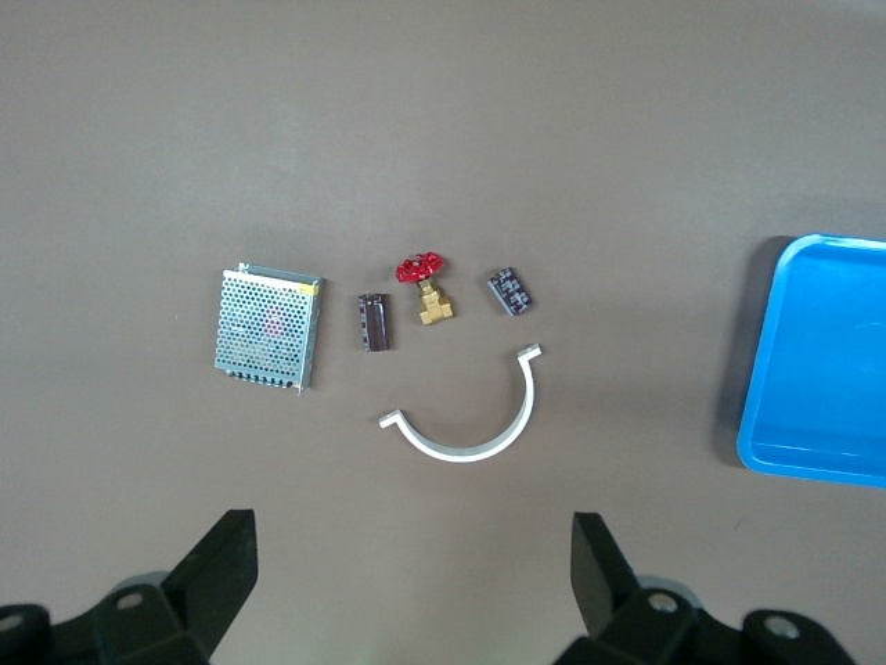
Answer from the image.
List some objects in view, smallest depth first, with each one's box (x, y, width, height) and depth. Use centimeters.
- brass valve: [396, 252, 58, 74]; 56.5 cm
- black capacitor: [487, 267, 45, 49]; 57.8 cm
- metal power supply: [215, 263, 109, 130]; 58.5 cm
- black capacitor: [359, 294, 31, 58]; 58.9 cm
- blue plastic tray: [738, 236, 148, 252]; 60.5 cm
- white curved handle: [379, 344, 162, 119]; 61.3 cm

